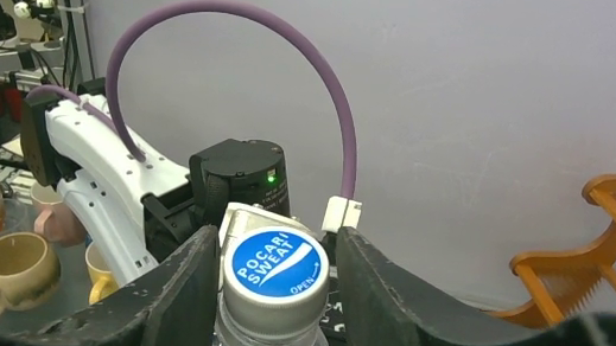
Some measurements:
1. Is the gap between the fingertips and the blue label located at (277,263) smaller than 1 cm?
no
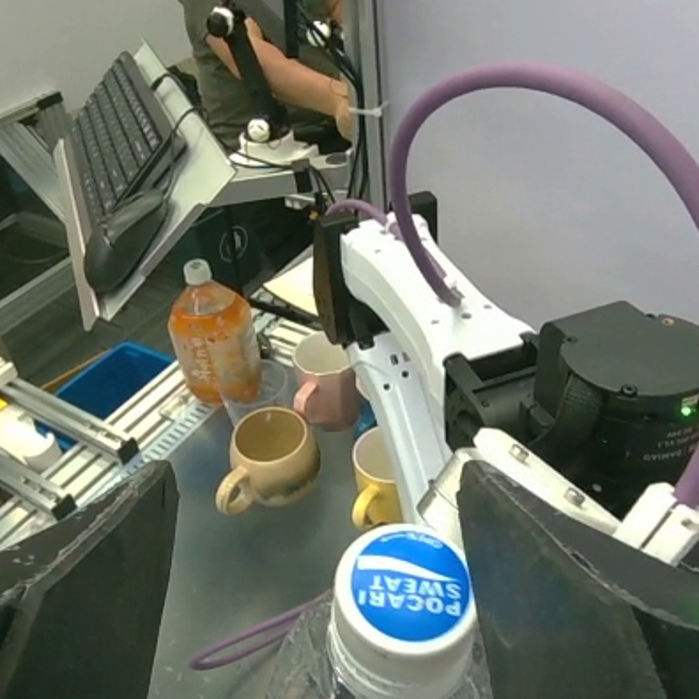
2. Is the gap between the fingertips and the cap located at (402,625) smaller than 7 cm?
yes
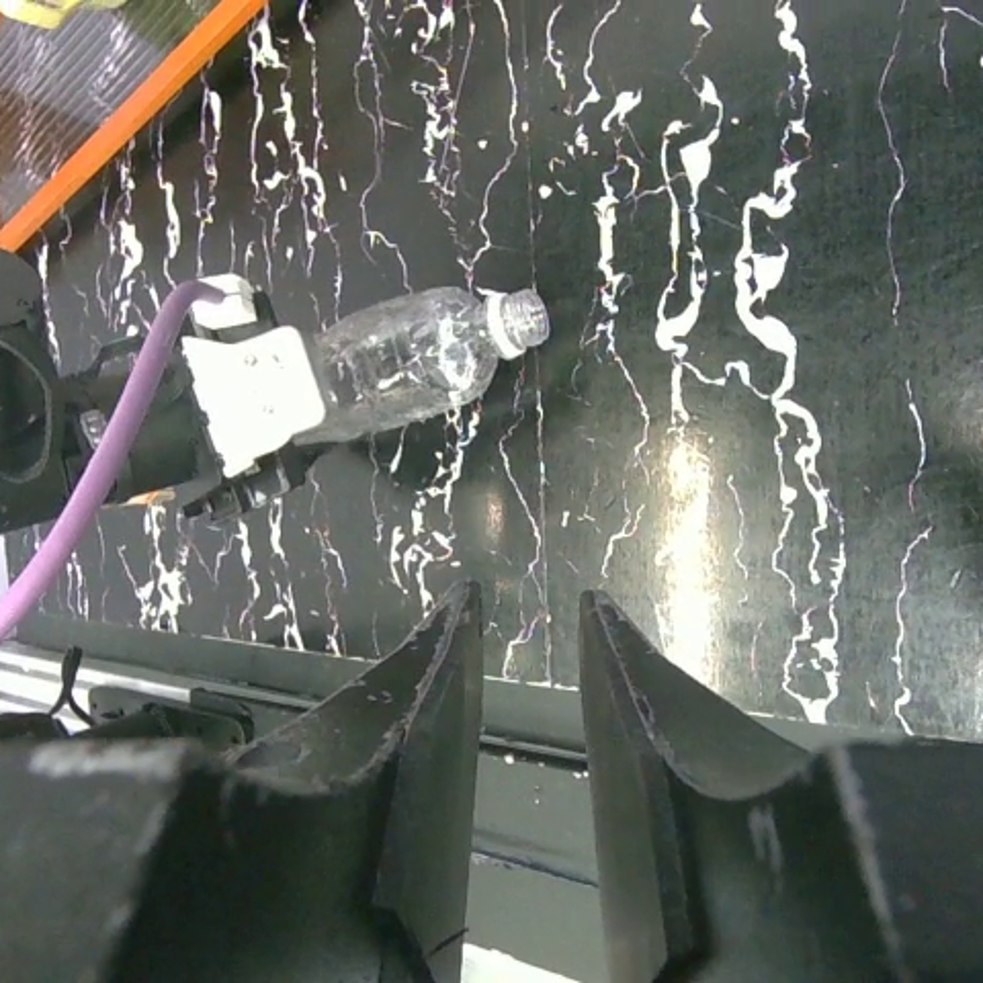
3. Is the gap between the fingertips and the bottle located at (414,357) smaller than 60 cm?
yes
